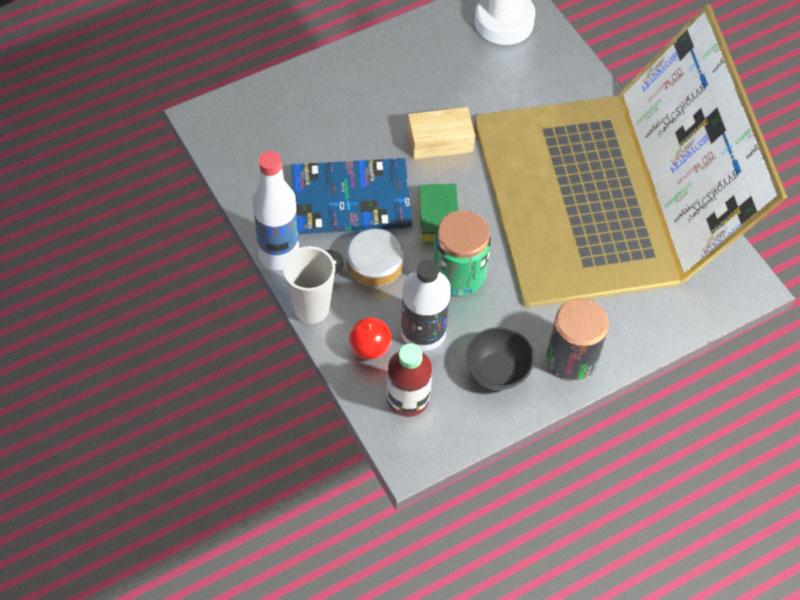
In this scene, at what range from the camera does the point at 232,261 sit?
3.164 meters

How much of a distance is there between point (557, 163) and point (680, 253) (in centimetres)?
24.4

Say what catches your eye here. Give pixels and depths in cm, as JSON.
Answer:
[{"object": "laptop", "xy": [631, 176], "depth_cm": 213.0}, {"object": "bottle", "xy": [409, 381], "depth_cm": 184.2}]

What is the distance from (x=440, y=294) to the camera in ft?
6.150

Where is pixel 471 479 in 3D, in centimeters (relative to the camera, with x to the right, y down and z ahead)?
(15.0, 37.7, 289.6)

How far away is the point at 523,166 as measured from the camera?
2.136 meters

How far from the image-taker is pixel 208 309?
10.158 ft

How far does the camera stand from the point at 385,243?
202.8 centimetres

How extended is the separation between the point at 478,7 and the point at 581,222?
17.19 inches

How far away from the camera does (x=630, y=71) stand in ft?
11.429

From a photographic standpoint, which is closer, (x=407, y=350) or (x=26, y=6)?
(x=407, y=350)

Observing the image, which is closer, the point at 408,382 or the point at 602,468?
the point at 408,382

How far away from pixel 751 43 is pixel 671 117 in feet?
5.161

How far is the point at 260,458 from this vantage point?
2.910 m

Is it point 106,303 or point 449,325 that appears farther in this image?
point 106,303

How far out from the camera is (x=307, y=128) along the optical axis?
2.180 metres

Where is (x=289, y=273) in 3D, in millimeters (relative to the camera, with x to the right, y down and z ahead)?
(-156, -37, 1942)

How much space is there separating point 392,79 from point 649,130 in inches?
16.62
